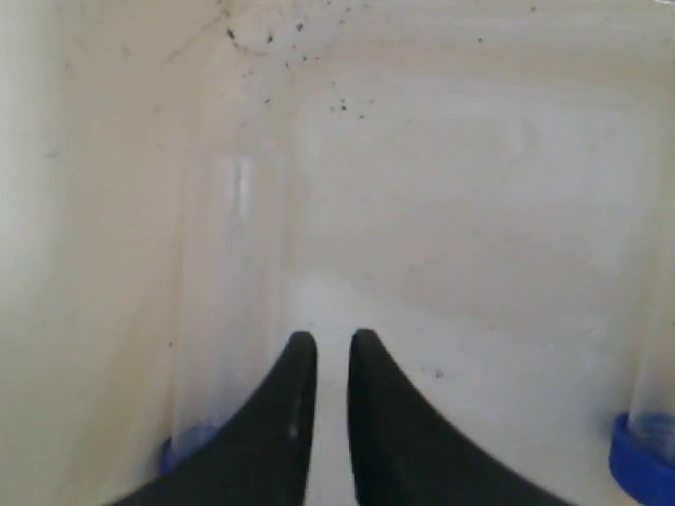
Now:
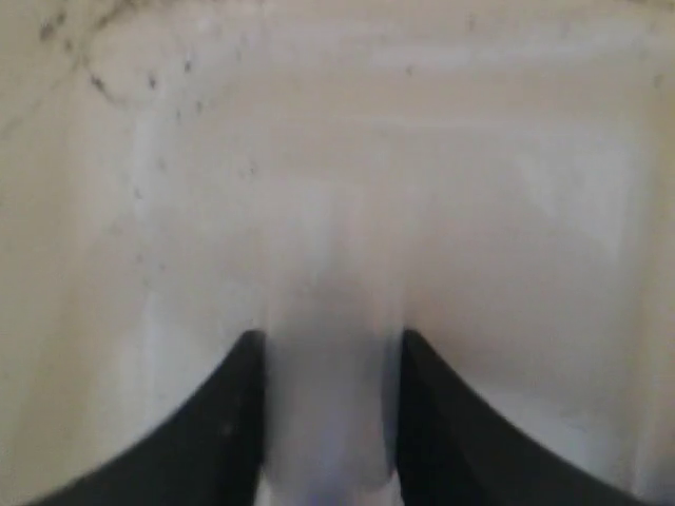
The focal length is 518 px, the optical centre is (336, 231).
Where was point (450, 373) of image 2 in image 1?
on the gripper
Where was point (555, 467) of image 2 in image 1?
on the gripper
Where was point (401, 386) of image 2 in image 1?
on the gripper
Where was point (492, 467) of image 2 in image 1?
on the gripper
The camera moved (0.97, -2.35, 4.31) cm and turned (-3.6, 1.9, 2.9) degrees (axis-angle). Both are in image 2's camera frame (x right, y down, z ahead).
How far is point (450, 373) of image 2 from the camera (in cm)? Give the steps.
Match in image 1: it moves with the camera, so can't triangulate
Depth ≈ 9.8 cm
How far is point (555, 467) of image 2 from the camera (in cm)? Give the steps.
Match in image 1: it moves with the camera, so can't triangulate
Depth ≈ 6.8 cm
